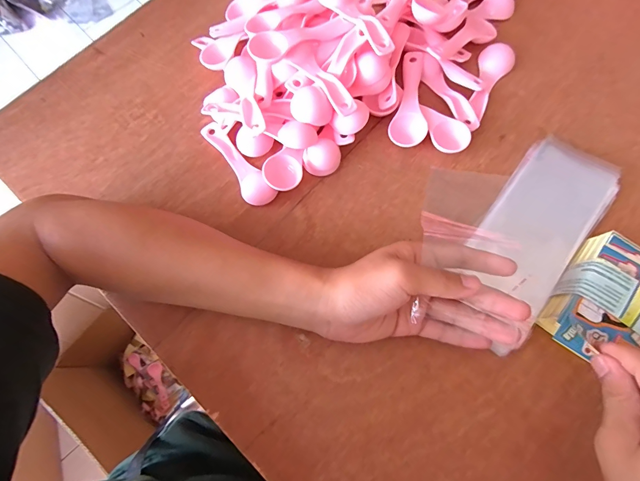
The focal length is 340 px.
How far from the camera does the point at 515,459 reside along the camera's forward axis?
254mm

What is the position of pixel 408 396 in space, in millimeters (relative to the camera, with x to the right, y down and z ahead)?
(71, 125, 271)

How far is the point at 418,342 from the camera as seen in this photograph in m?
0.28

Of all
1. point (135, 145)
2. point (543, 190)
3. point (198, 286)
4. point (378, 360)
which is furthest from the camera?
point (135, 145)

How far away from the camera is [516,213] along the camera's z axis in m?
0.31

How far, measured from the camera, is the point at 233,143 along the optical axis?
1.107 ft

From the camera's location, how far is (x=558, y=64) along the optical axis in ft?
1.25

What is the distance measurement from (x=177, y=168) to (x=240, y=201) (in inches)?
3.21

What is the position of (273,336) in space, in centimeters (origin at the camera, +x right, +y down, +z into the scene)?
(-4.1, 8.3, 28.9)

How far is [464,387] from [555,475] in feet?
0.27

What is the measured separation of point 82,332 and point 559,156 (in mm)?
1092

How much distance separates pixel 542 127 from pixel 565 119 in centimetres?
2.7

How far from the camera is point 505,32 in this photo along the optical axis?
0.40 meters

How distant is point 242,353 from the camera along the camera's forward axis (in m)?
0.28

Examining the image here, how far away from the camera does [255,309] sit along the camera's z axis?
257 mm

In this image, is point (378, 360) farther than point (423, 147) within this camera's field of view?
No

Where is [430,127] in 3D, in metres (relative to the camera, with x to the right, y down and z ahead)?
(0.107, -0.109, 0.335)

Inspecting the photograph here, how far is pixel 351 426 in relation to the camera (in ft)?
0.87

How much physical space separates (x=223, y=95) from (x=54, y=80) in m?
0.22

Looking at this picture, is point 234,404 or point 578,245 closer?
point 234,404

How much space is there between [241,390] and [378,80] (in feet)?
1.00

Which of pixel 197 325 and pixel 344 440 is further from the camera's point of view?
pixel 197 325

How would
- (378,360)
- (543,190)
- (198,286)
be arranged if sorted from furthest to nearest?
1. (543,190)
2. (378,360)
3. (198,286)
